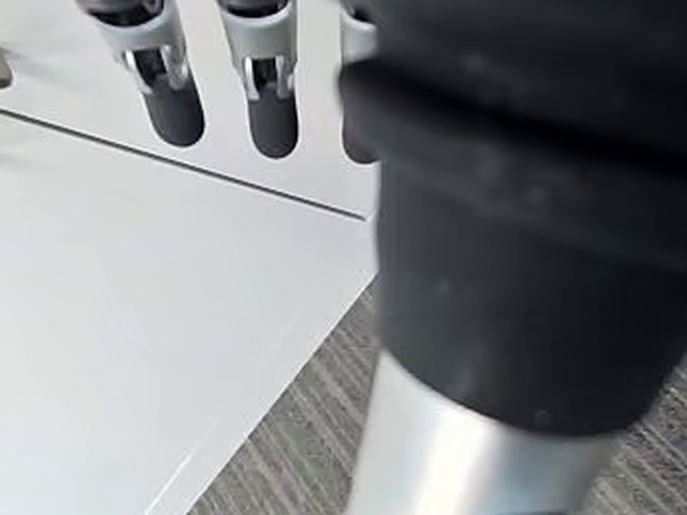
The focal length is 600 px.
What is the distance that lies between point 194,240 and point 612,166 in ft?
1.547

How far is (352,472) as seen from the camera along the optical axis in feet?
2.341

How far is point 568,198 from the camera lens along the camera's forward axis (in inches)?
1.94

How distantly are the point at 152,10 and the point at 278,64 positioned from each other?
42mm

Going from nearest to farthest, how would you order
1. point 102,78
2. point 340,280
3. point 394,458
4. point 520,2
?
1. point 520,2
2. point 394,458
3. point 102,78
4. point 340,280

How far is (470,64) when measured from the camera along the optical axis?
5.1cm

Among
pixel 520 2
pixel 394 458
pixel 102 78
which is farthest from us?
pixel 102 78

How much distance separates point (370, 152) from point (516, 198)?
0.020 meters

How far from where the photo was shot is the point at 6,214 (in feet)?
1.186

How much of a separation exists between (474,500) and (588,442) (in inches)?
0.52

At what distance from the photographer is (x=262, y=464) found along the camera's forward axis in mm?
792

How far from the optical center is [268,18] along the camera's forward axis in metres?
0.135

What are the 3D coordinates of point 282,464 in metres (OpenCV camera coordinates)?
(-0.075, 0.256, 0.772)

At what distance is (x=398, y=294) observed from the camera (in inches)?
2.53

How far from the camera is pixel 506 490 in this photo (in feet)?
0.207

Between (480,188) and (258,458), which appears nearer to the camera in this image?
(480,188)

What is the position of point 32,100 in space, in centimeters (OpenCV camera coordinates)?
(-16.5, -8.4, 31.9)

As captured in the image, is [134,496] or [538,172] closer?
[538,172]

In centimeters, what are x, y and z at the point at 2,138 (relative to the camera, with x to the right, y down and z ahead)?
(-18.3, -6.5, 32.5)

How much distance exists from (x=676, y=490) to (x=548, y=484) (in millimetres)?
554

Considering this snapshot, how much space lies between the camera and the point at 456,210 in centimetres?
5.4

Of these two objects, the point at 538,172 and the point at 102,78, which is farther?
the point at 102,78
